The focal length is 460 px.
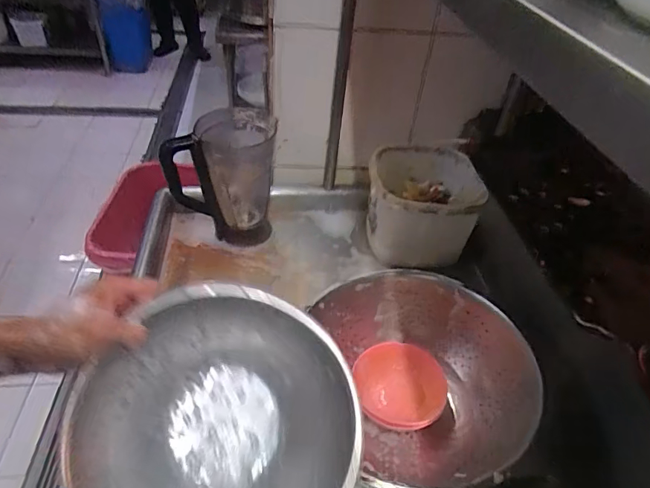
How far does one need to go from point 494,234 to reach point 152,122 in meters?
2.406

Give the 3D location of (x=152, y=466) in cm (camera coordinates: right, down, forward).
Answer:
(-17.6, 22.6, 46.9)

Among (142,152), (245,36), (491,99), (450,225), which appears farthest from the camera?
(142,152)

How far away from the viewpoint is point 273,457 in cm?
49.4

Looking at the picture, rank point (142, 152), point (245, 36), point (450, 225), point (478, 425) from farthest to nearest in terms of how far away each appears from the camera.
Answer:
point (142, 152) > point (245, 36) > point (450, 225) > point (478, 425)

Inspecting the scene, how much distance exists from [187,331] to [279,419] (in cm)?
13.8

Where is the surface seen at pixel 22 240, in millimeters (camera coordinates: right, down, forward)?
(-1452, -16, 2218)

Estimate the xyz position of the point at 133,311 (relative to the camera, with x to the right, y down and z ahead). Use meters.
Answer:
(-0.178, 0.063, 0.430)

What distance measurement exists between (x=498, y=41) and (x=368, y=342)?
1.822 ft

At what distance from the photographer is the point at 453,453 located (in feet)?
2.081

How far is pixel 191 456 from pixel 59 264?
209.6cm

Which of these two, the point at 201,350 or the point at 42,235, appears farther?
the point at 42,235

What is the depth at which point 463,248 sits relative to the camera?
0.887m

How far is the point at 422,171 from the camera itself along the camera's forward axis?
1009mm

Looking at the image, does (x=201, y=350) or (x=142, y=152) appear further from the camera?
(x=142, y=152)

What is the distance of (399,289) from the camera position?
2.452 feet

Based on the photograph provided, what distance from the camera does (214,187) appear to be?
89.5cm

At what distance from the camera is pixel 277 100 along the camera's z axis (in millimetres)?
1003

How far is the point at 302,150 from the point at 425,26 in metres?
0.375

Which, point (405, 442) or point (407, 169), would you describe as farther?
point (407, 169)

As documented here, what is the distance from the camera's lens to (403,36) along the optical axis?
0.841 metres

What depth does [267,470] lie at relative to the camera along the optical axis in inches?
19.32

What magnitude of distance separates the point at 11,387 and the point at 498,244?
1.417 meters
